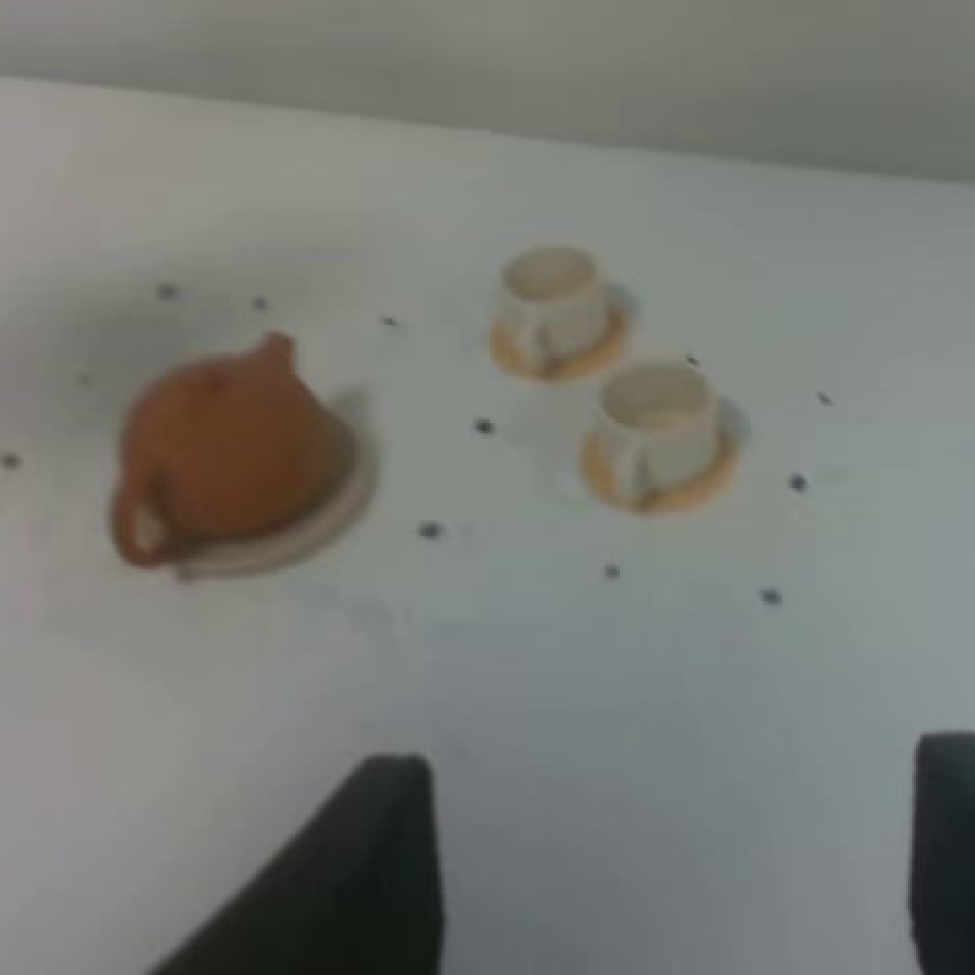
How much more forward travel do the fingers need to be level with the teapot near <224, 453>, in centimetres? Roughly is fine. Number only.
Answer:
39
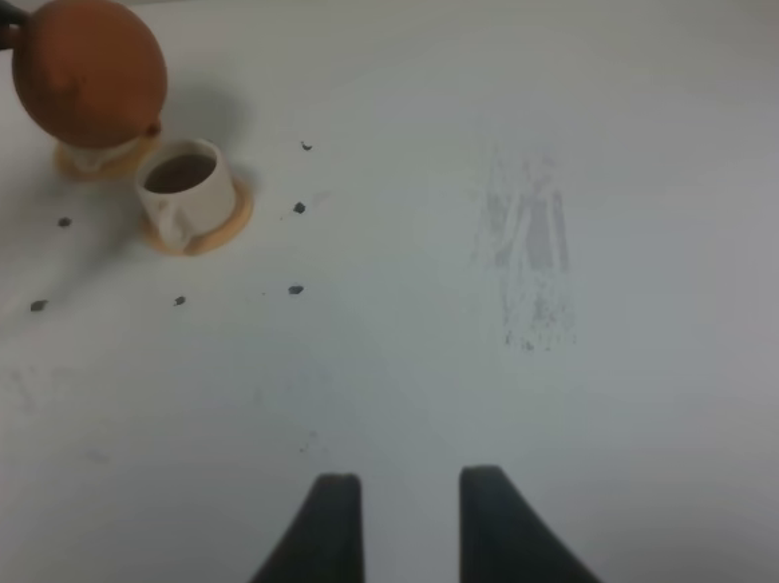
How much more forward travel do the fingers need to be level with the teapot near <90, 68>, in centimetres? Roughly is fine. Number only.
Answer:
35
